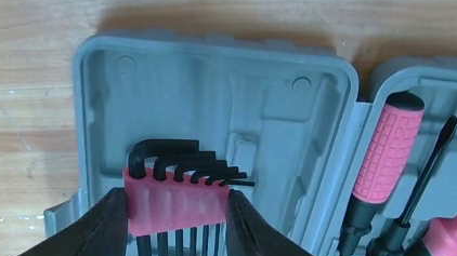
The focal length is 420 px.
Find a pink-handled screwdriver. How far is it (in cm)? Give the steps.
Pixel: (386, 160)
Edges: (358, 175), (393, 188)
Apparent size = √((393 − 358)² + (188 − 175)²) = 37 px
Actual size ≈ 1.8 cm
Depth = focal length × actual size ÷ apparent size = 420 × 1.8 ÷ 37 = 20.4 cm
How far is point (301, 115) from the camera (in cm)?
20.8
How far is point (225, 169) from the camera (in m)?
0.14
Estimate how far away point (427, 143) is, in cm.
20.3
